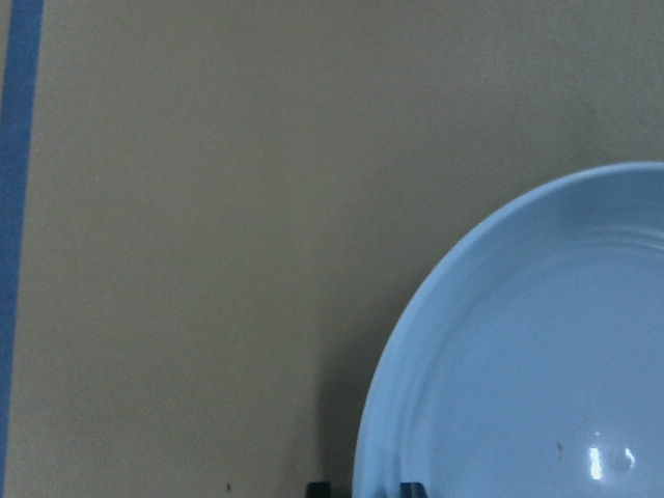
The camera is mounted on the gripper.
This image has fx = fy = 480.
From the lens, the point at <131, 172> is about 15.8 centimeters away.
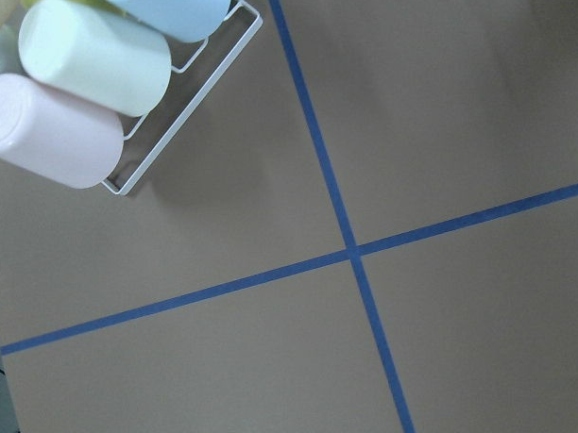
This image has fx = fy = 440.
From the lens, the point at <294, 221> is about 41.3 centimeters away.
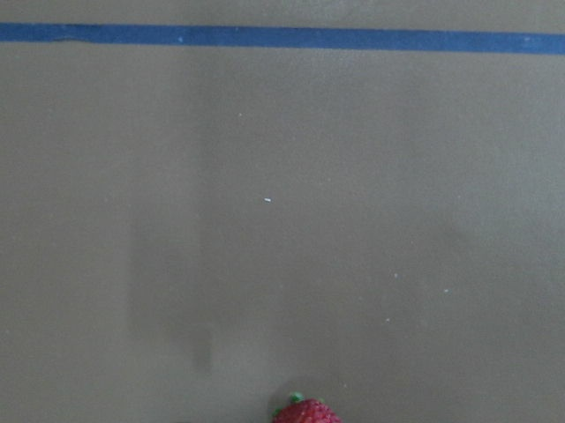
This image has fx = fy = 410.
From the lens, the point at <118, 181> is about 19.5 centimeters away.
